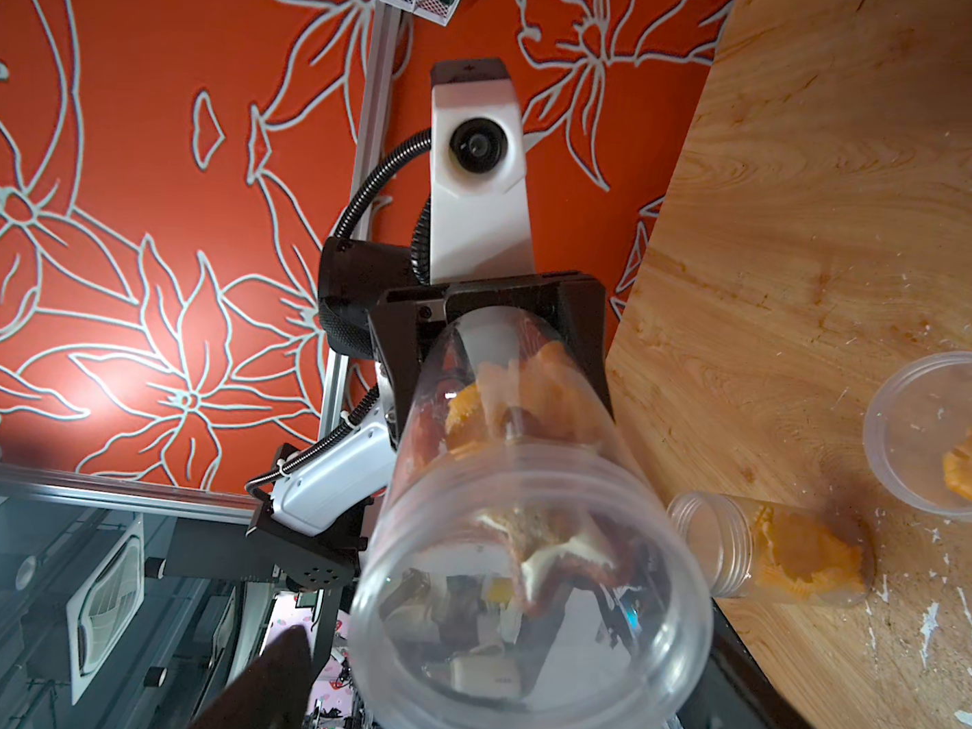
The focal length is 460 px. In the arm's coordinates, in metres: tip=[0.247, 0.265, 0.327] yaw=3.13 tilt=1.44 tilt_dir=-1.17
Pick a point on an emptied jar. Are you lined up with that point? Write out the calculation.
Emptied jar: at (769, 554)
Spot straight below the gripper: right of the picture
Offset right in the picture ≈ -0.130 m
Offset up in the picture ≈ 0.091 m
Picture right, in the arm's axes = (cos(yaw), sin(yaw)) = (cos(3.13), sin(3.13)) = (-1.000, 0.012)
Picture up, in the arm's axes = (-sin(yaw), cos(yaw)) = (-0.012, -1.000)
Move = offset right × picture right + offset up × picture up = -0.130 × (-1.000, 0.012) + 0.091 × (-0.012, -1.000) = (0.129, -0.093) m
New position = tip + move = (0.247, 0.265) + (0.129, -0.093) = (0.376, 0.172) m
Length of the move = √(0.129² + (-0.093)²) = 0.159 m
Lined up (within 0.02 m)? 0.159 ≥ 0.02, so no
